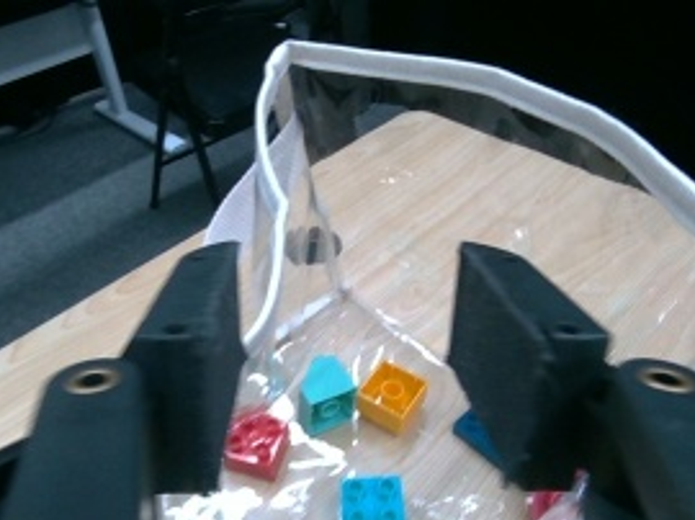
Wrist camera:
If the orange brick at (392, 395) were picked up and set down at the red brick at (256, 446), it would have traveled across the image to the left.
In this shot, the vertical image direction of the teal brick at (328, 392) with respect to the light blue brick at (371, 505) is up.
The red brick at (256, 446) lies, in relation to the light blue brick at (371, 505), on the left side of it in the image.
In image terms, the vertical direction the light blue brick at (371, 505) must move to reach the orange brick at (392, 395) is up.
